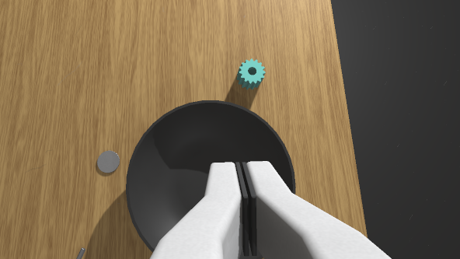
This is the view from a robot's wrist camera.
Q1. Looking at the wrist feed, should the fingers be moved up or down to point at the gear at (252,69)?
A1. Shift up, then it points at the gear at (252,69).

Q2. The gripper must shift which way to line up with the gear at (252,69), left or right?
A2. Confirmed: right.

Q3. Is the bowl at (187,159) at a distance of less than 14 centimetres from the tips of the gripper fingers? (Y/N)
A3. N.

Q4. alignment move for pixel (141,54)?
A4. Roughly 9.5 centimetres to the left and 3.5 centimetres up.

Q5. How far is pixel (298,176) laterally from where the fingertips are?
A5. Approximately 9.2 centimetres to the right.

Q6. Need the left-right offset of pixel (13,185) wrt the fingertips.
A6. Maybe 22.5 centimetres to the left.

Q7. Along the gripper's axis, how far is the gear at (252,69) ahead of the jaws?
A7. 29.5 centimetres in the pointing direction.

